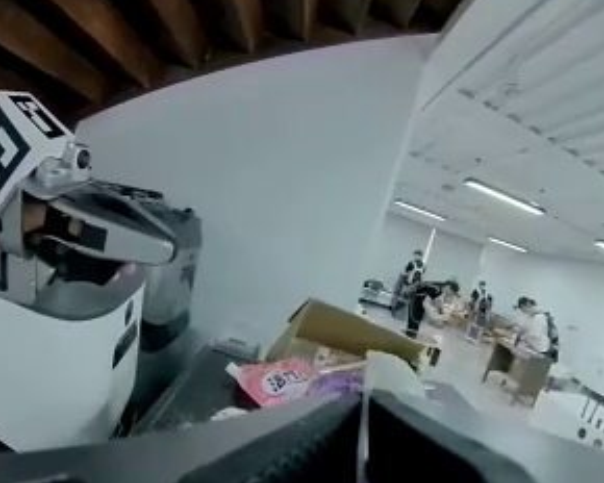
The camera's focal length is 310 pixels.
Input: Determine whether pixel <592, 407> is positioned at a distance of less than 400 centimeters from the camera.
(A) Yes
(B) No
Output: A
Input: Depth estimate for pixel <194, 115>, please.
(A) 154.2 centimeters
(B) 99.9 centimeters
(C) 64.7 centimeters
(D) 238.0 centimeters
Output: A
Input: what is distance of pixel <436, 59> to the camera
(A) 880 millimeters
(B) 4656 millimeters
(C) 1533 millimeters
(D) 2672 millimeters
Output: C
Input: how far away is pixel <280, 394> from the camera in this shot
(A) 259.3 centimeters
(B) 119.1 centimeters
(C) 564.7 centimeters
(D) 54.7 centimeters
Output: D
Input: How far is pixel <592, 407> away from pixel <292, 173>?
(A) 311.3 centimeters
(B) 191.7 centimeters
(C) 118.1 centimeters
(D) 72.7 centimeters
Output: A
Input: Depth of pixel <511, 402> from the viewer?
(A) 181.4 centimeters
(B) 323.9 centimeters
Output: B
